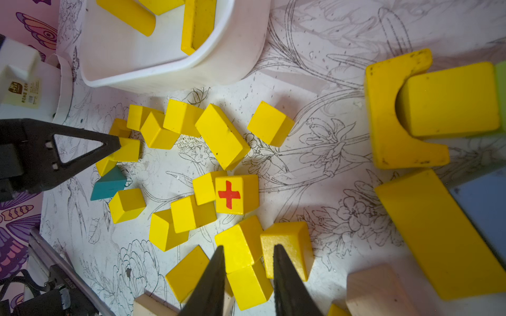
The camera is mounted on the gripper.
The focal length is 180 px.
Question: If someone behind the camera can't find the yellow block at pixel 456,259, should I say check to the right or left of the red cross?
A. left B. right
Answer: B. right

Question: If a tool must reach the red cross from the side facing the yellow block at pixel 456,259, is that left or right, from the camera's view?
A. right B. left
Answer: A. right

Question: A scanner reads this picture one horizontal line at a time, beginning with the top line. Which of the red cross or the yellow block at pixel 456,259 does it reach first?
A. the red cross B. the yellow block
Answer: A. the red cross

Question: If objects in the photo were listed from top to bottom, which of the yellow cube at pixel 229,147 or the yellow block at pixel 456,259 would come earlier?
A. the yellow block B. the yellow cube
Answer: B. the yellow cube

